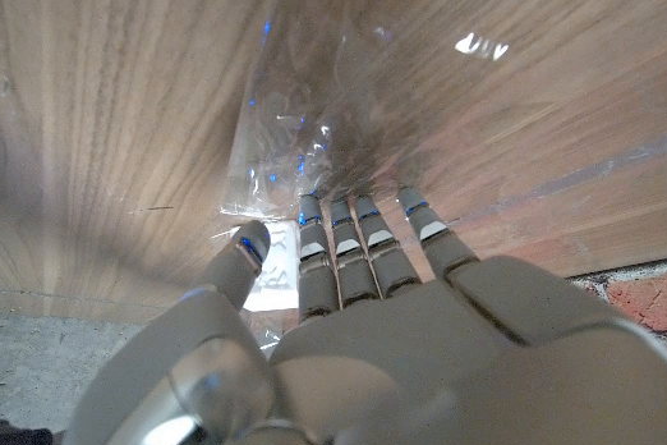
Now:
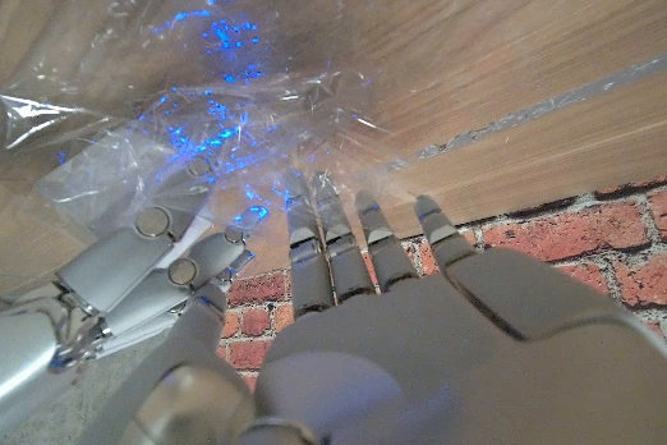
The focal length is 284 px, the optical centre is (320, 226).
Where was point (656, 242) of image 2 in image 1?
out of view
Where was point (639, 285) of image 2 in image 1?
out of view
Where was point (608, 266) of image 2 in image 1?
out of view
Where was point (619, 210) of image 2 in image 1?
out of view
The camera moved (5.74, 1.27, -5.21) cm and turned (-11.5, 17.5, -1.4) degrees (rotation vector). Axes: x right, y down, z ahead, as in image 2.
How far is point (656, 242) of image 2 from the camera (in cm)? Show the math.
Same point in image 1: out of view, so can't triangulate
Estimated depth: about 34.8 cm
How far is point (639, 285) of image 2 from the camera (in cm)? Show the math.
Same point in image 1: out of view, so can't triangulate
Estimated depth: about 34.9 cm
